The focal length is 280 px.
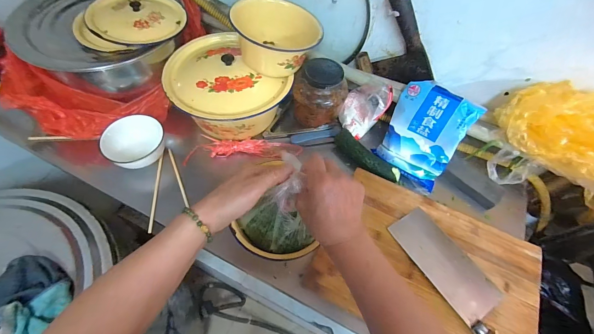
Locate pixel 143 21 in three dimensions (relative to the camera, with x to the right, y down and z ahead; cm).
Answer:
(-28.4, -26.9, 51.9)

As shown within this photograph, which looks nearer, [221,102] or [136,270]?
[136,270]

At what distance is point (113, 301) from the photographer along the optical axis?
0.26 m

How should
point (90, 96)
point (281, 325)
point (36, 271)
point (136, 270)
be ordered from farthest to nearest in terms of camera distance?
point (281, 325) > point (90, 96) > point (36, 271) > point (136, 270)

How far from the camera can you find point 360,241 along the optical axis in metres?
0.32

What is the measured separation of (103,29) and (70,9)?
13.8 cm

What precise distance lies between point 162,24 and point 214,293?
1081 millimetres

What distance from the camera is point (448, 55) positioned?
0.55 m

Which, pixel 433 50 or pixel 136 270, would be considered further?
pixel 433 50

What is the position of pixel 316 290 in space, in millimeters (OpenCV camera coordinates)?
(32, 202, 456)

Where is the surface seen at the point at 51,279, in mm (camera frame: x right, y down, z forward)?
(-424, 195, 484)

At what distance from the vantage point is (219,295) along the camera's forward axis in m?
1.21

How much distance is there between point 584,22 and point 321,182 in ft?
1.61

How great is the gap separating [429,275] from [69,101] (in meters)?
0.72

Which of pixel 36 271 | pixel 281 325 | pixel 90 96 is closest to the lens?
pixel 36 271

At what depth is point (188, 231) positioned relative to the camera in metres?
0.32

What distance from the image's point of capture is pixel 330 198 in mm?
324

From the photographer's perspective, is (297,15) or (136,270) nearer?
(136,270)

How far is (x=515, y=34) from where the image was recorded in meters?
0.48

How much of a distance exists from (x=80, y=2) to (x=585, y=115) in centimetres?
92.8

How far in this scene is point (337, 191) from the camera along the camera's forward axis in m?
0.33

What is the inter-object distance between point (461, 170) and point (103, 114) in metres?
0.74

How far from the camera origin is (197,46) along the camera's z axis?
1.831 feet
